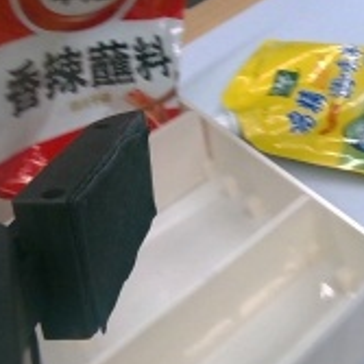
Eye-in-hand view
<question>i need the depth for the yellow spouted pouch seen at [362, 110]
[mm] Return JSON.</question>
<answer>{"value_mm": 326}</answer>
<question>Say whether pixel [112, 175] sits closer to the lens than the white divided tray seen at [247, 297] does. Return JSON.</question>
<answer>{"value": true}</answer>
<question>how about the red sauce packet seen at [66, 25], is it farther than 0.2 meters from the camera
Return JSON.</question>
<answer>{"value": true}</answer>
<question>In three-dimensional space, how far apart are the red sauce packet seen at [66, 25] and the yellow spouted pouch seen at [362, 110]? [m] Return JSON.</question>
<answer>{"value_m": 0.203}</answer>
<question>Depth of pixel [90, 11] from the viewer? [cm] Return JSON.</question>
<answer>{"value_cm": 26.9}</answer>
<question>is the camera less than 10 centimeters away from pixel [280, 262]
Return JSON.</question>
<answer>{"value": false}</answer>
